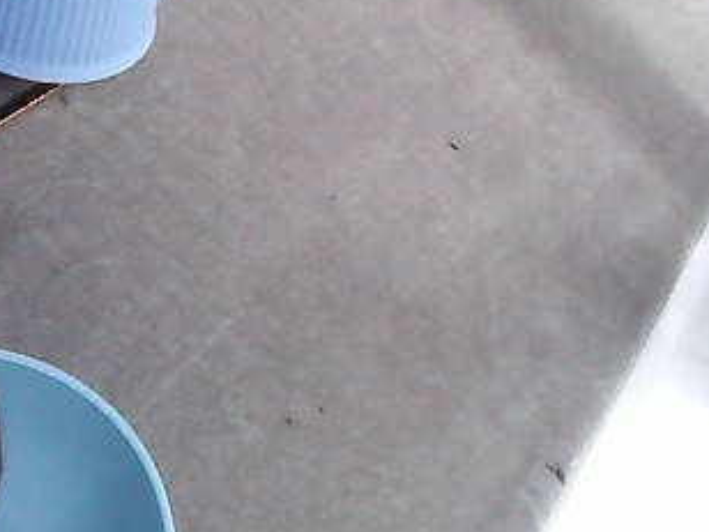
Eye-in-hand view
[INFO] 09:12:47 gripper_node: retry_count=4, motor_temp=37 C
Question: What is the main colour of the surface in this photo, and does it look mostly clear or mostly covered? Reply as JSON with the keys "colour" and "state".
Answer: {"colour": "grey", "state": "mostly clear"}

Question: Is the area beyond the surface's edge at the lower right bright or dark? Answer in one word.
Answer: Bright

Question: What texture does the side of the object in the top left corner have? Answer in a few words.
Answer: Fine parallel ridges

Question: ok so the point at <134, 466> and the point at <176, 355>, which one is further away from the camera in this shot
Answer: the point at <176, 355>

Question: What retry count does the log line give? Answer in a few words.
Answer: 4 retries

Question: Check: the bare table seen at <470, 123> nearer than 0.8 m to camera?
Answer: yep

